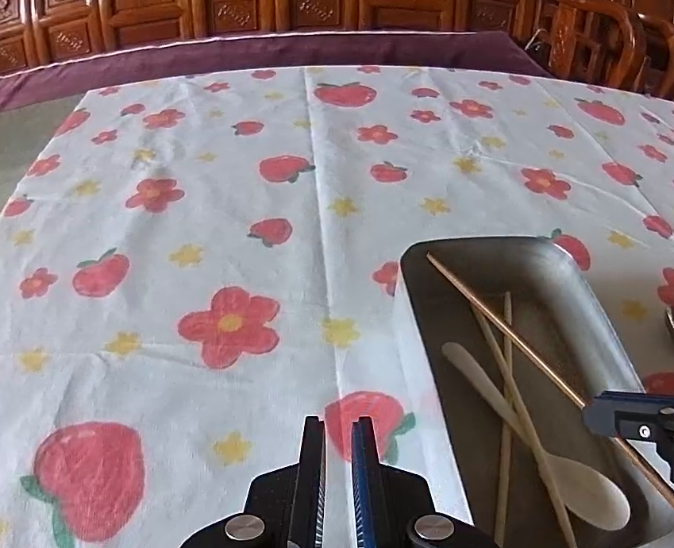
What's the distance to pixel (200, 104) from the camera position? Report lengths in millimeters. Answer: 585 mm.
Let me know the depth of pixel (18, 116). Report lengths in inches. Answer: 24.2 in.
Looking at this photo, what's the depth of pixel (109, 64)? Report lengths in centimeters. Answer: 105.6 cm.
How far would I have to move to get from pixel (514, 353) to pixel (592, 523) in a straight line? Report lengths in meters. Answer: 0.128 m.
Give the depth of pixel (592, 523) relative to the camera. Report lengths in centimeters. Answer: 20.9 cm.
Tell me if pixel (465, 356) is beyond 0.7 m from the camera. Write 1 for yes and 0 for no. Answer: 0
